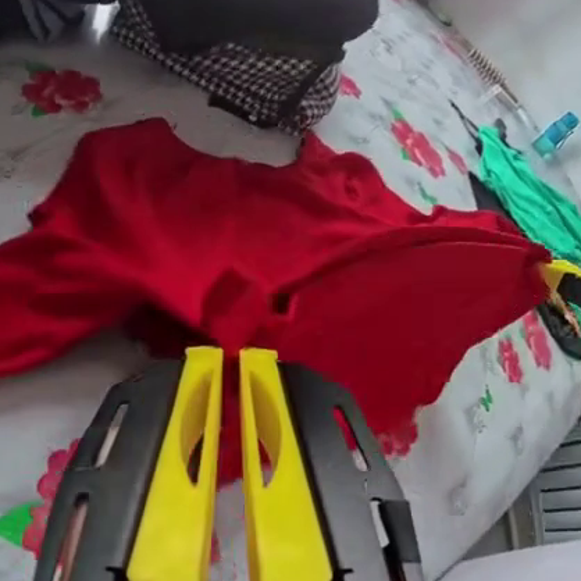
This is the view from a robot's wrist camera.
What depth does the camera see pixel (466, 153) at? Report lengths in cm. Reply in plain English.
93.7 centimetres, roughly.

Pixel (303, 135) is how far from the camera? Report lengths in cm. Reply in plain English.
Looks like 53.1 centimetres.

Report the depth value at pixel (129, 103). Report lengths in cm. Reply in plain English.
40.3 centimetres, roughly.

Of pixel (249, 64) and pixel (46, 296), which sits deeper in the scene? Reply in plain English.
Pixel (249, 64) is further away.

